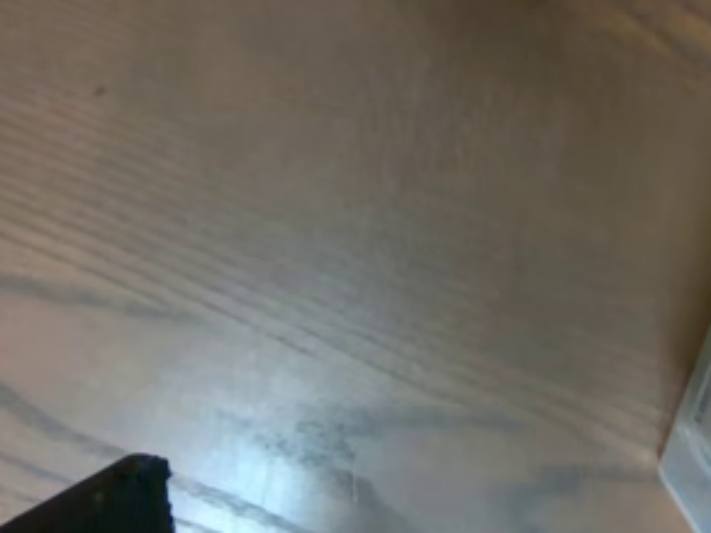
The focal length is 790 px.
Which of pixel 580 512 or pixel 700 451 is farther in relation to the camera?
pixel 580 512

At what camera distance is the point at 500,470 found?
35.9 cm

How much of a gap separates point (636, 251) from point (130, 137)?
226mm

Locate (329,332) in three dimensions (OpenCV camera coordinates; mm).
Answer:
(-10, 28, 357)

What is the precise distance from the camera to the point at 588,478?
14.05 inches

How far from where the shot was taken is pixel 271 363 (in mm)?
359

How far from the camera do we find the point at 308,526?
0.366 m

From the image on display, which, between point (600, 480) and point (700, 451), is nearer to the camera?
point (700, 451)

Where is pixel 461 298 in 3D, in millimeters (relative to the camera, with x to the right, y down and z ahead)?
(48, 14, 352)

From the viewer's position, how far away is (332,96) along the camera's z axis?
346mm

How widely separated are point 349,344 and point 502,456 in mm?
86

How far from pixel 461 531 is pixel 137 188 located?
0.678 ft

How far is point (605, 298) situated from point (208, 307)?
17.5cm

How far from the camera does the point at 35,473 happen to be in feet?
1.211

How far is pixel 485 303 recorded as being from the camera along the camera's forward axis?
35.2 cm

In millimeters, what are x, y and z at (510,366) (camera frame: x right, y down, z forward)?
(70, 45, 354)

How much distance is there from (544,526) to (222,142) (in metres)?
0.224

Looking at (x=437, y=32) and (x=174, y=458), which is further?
(x=174, y=458)

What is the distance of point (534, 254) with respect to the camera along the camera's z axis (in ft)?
1.142

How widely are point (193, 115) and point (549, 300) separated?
17.4 centimetres

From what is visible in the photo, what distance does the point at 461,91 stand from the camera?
343mm
